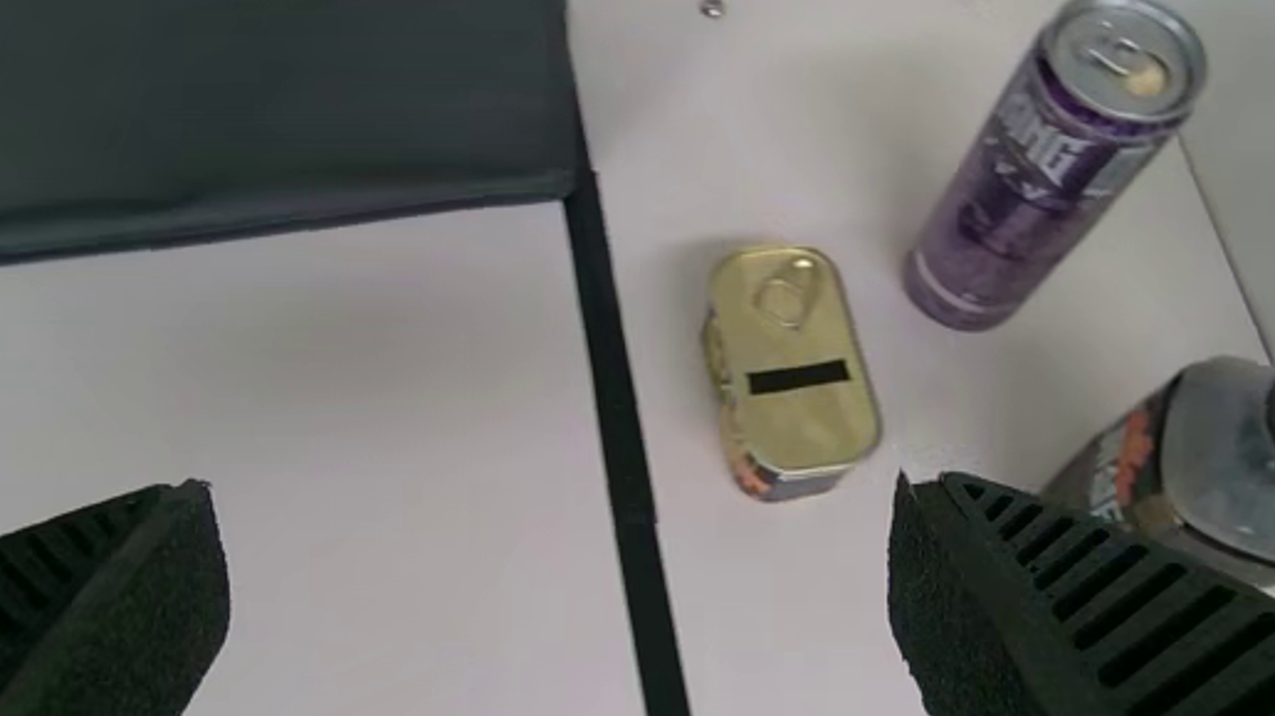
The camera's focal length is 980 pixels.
Q: The purple can: how wide (cm)? Just the number.
A: 5.4
Q: What's the depth of the purple can in this frame (cm)? Just the number.
A: 32.1
Q: How far does the bottle @ [1249, 462] lie from the point of view of this shot (cm)? Just the number.
A: 29.2
